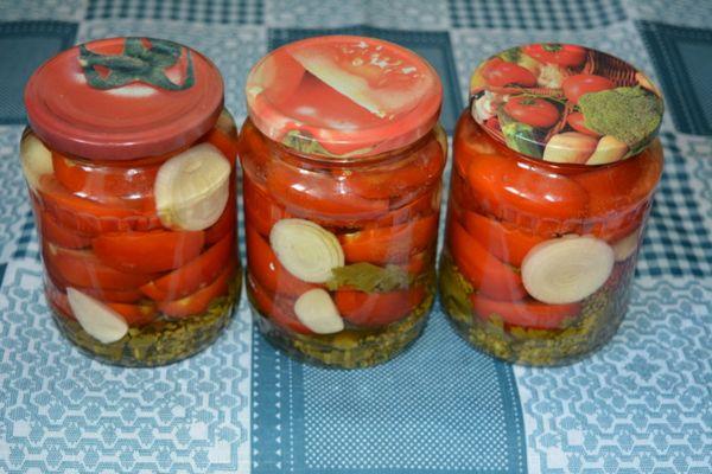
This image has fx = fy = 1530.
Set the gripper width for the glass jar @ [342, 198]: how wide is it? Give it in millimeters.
approximately 86 millimeters
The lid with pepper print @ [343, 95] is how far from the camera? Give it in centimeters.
approximately 66.8 centimeters
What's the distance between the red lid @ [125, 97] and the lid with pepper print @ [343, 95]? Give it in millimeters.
approximately 96 millimeters
